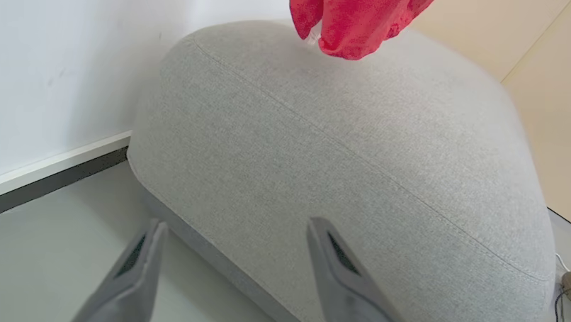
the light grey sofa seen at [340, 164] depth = 39.5 cm
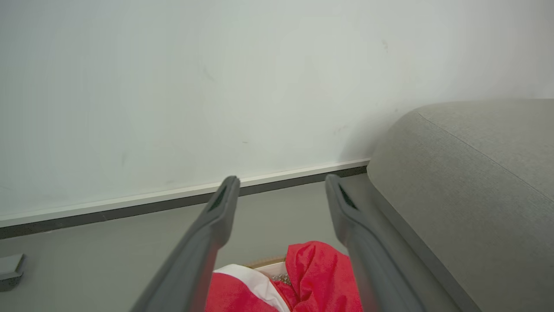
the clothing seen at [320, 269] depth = 35.0 cm
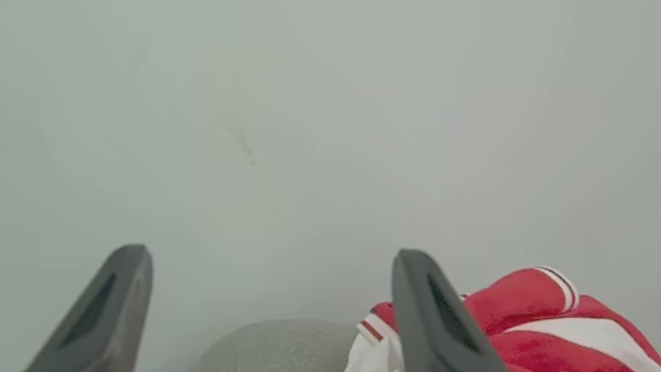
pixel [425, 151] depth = 60.1 cm
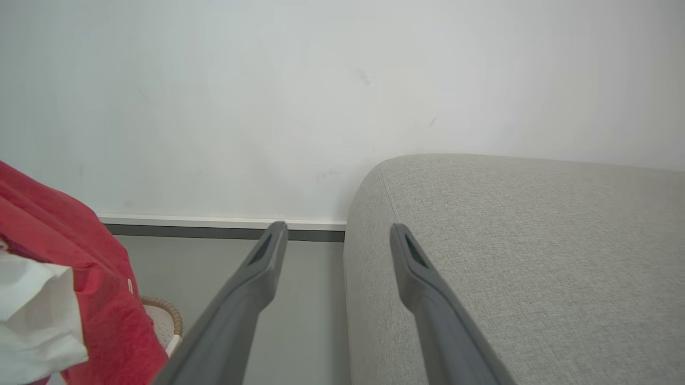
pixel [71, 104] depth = 49.9 cm
